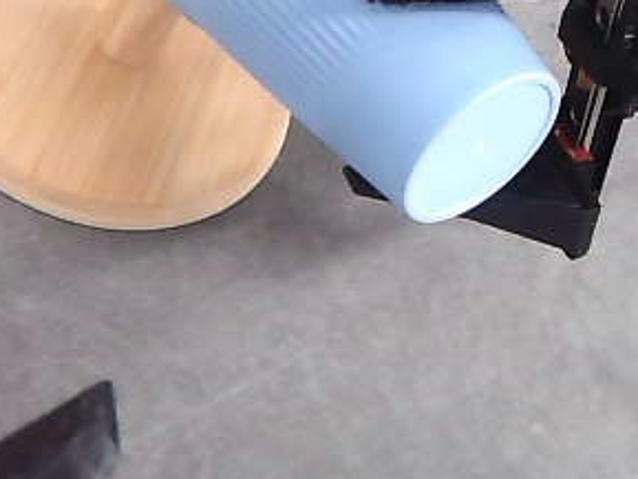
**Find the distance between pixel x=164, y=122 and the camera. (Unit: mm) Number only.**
404

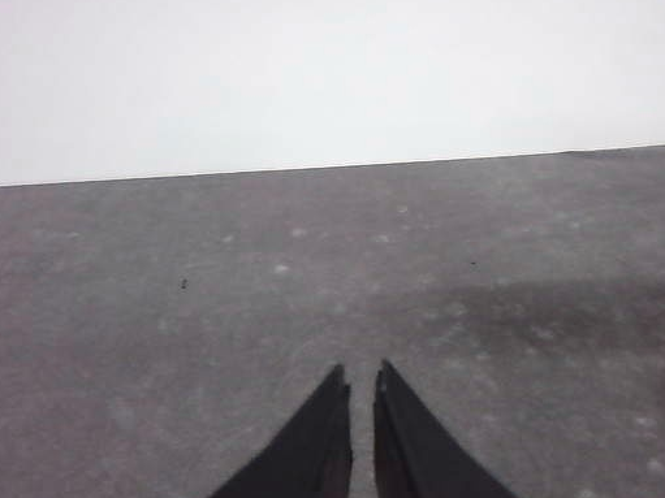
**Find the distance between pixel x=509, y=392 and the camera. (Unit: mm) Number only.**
344

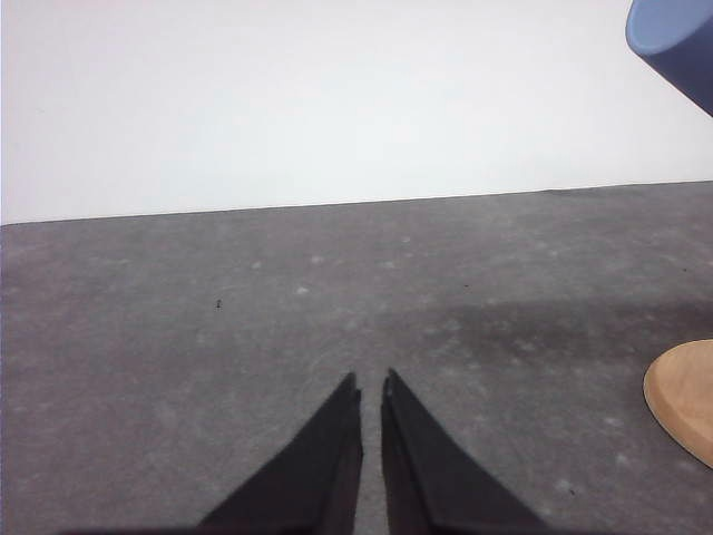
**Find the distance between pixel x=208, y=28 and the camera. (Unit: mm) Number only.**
629

